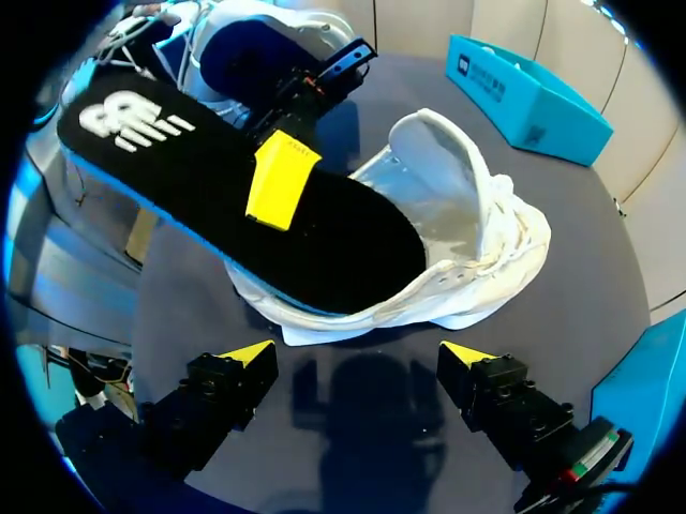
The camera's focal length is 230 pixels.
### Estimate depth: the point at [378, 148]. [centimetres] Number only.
29.2

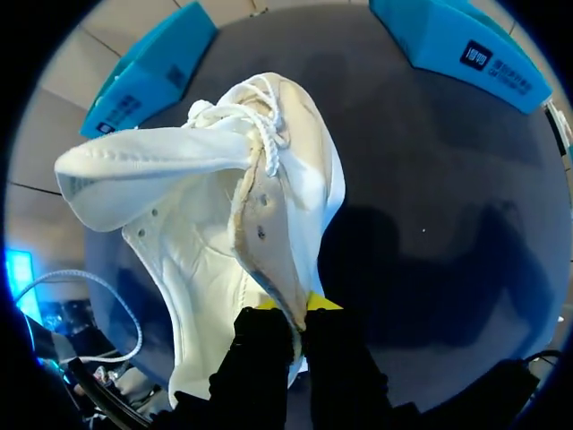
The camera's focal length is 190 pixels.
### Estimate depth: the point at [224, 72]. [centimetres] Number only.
24.0

